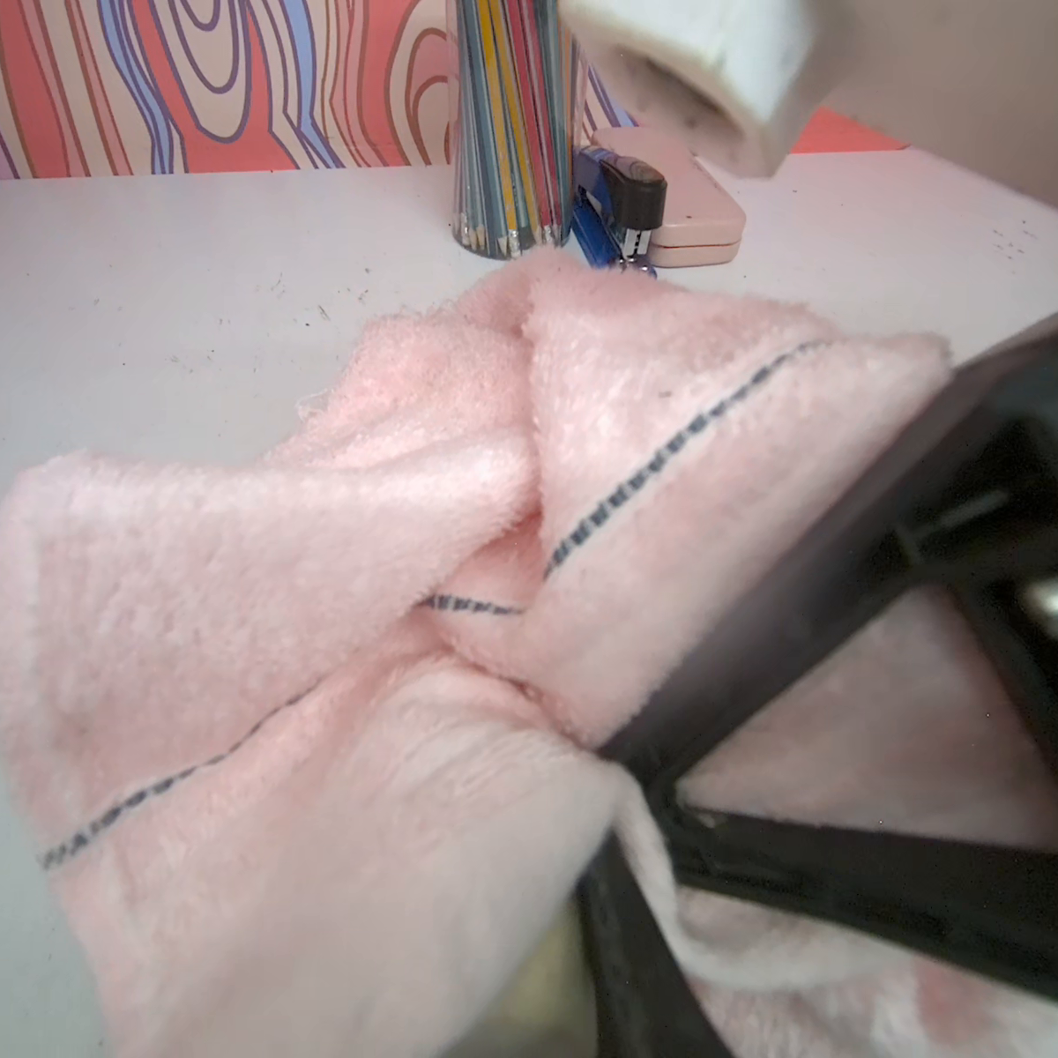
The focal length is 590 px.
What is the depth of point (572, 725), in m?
0.088
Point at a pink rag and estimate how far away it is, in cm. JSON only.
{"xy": [292, 787], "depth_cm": 9.0}
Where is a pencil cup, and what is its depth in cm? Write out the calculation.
Location: (510, 137)
Endpoints: (450, 129), (570, 128)
Size in pixels = sqrt((570 - 450)^2 + (129 - 128)^2) = 120 px
True size: about 7.4 cm
Depth = focal length * true size / size in pixels = 590 * 7.4 / 120 = 36.4 cm
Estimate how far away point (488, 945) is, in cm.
6.2
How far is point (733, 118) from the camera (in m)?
0.081
